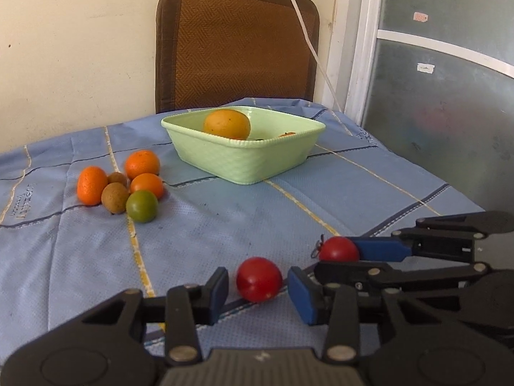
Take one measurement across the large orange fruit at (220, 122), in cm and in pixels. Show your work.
Real span ≈ 6.2 cm
Opposite edges: (204, 120), (250, 126)
Span in the image = √((250 - 204)² + (126 - 120)²) = 46 px
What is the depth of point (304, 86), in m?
0.601
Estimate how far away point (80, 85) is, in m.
0.350
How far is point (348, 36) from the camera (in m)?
0.545
